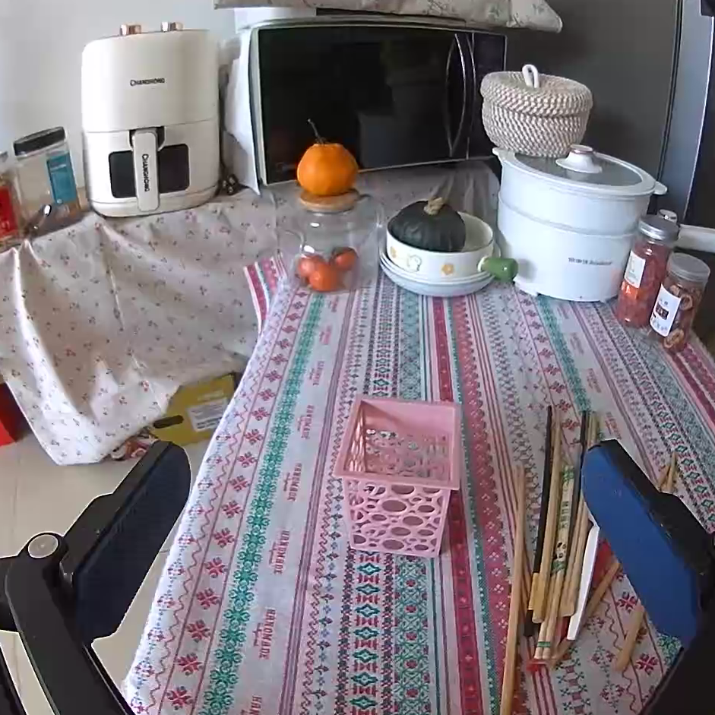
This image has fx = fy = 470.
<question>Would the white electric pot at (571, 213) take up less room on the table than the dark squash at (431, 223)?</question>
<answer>no</answer>
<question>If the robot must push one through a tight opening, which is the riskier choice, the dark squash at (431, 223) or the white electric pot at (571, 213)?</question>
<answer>the white electric pot</answer>
